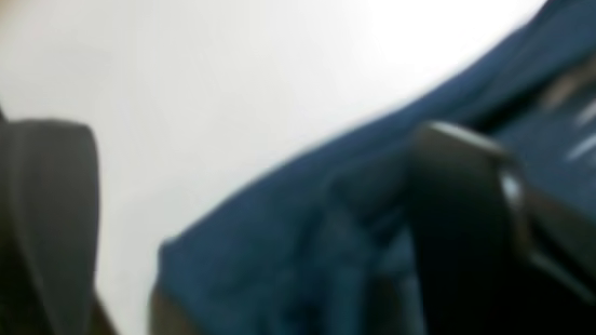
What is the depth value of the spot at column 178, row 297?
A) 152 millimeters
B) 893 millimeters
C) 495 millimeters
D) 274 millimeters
A
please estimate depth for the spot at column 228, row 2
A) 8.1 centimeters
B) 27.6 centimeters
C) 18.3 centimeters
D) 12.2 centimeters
C
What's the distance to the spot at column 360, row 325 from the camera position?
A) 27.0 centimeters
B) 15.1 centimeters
B
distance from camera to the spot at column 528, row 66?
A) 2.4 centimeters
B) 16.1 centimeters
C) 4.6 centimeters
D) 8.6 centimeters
B
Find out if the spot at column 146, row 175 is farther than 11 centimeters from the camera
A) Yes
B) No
A
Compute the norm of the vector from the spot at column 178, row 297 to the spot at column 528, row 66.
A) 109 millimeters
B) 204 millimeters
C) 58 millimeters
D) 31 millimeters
A
